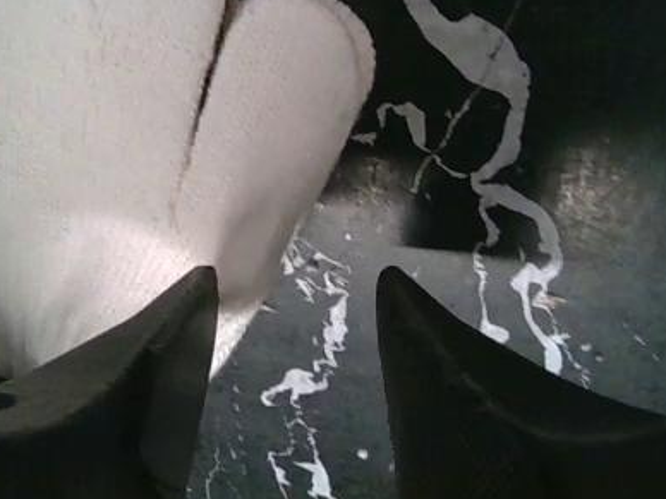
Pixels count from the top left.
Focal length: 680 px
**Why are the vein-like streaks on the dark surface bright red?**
They aren't red; the streaks are white to pale grey.

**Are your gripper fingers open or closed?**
Open, with a gap between them

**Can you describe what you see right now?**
A pale fabric item lies at the left on a dark surface with white, vein-like marbling, with two dark gripper fingers in front.

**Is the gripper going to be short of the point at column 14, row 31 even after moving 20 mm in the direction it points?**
Yes

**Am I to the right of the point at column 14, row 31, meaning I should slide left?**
Yes

